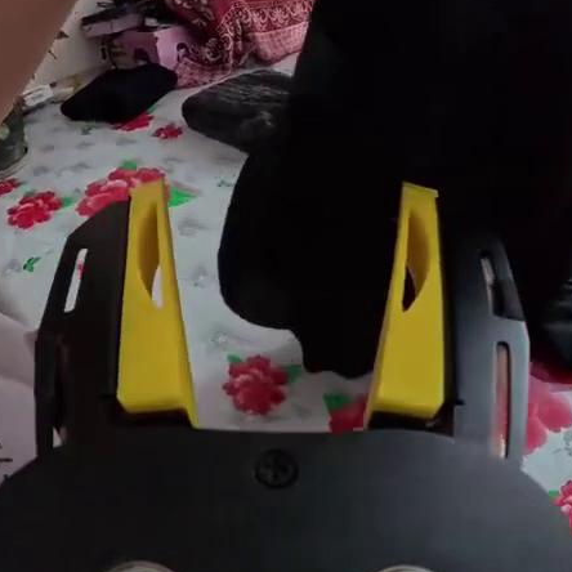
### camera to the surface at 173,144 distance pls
95.9 cm.

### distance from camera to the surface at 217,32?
114.9 cm.

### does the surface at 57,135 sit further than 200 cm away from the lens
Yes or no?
No.

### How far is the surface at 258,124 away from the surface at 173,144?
30.6 cm.

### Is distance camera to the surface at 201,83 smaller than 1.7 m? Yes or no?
Yes.

